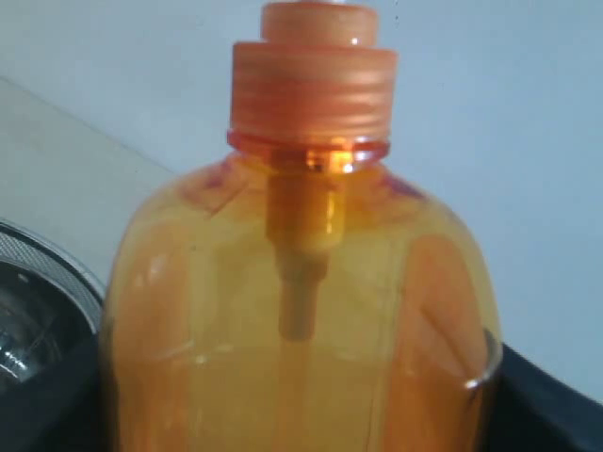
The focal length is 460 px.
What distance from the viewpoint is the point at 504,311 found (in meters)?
0.494

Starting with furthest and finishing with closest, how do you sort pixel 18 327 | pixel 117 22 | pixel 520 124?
pixel 117 22 → pixel 520 124 → pixel 18 327

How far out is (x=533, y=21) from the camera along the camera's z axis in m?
0.390

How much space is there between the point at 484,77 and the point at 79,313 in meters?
0.371

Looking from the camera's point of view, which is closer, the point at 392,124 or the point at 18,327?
the point at 18,327

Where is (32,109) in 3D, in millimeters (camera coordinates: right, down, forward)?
(-311, -113, 544)

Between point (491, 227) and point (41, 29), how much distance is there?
1.746 ft

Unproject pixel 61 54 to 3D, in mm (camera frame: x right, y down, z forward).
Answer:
(-271, -173, 531)

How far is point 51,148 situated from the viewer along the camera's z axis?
49.1cm

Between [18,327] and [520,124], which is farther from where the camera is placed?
[520,124]

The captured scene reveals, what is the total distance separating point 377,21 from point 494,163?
0.172 metres

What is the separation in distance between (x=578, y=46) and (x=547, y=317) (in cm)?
26.6

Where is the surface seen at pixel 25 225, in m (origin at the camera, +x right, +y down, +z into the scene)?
(-0.220, 0.015, 0.375)

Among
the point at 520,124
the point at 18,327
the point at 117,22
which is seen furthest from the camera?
the point at 117,22

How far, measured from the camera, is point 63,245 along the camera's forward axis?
372 millimetres

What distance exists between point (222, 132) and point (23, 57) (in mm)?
259

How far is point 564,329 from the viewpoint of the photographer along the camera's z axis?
0.483 m

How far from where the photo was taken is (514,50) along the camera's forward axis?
1.321ft

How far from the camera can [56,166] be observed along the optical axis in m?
0.465

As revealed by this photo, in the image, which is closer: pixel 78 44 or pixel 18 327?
pixel 18 327

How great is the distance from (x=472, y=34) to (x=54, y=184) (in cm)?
40.3

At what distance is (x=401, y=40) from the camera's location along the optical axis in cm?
42.6

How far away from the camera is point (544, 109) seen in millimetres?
413
